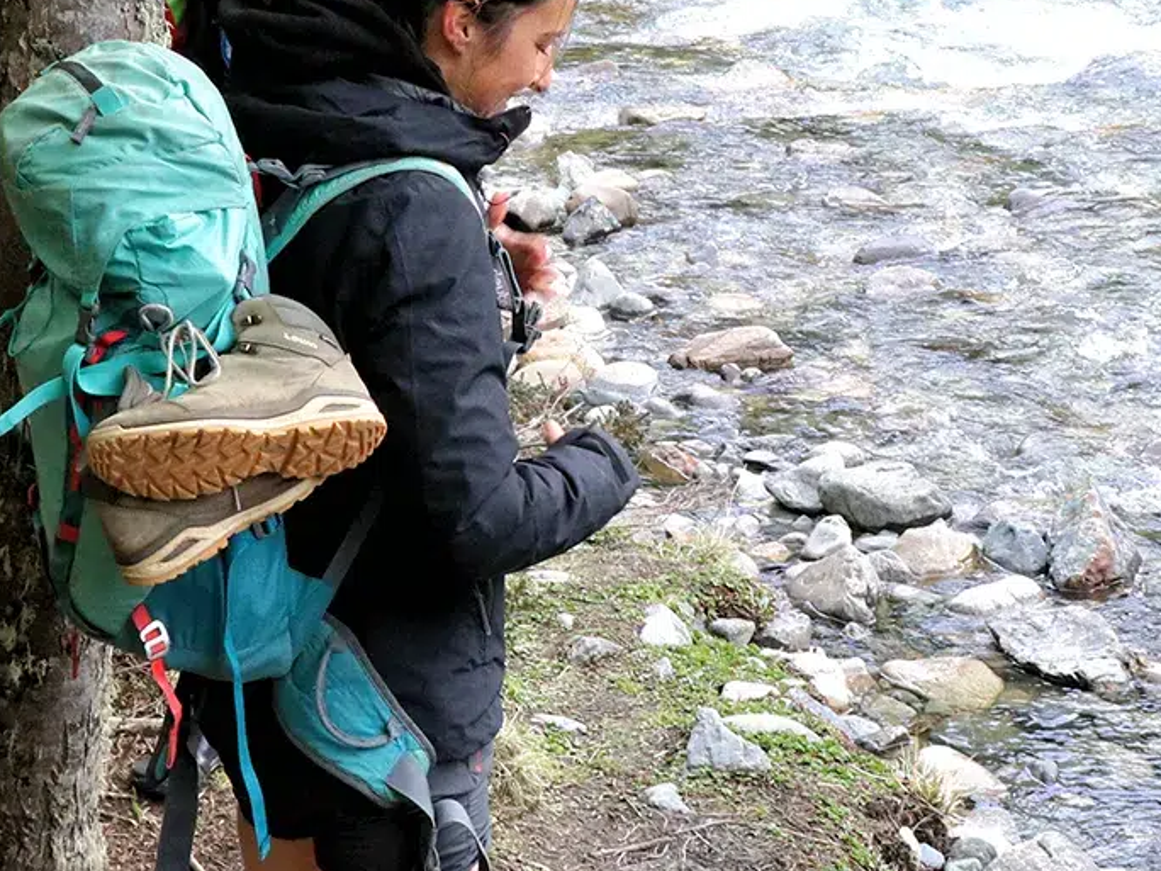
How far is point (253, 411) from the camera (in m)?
2.31
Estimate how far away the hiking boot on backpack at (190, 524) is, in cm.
234.2
